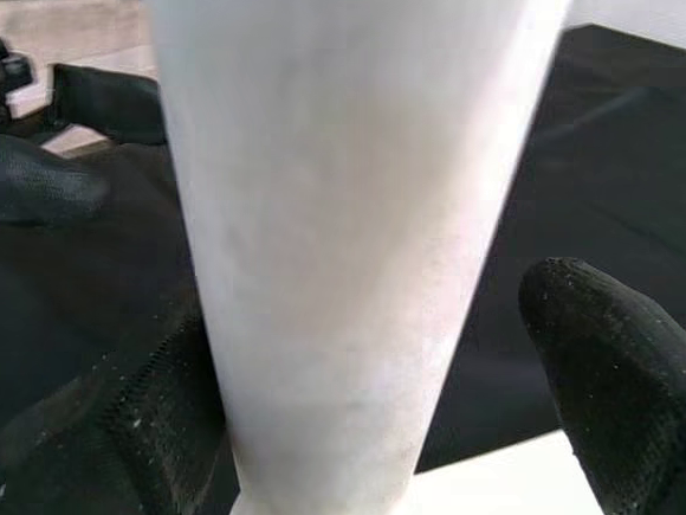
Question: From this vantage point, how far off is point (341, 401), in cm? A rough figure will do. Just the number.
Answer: 6

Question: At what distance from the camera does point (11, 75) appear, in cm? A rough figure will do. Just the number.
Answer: 19

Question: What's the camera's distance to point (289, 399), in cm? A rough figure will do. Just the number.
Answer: 6

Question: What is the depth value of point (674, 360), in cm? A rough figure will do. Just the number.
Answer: 6

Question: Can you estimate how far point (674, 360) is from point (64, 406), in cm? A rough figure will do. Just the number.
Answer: 8

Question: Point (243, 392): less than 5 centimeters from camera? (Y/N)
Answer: N.

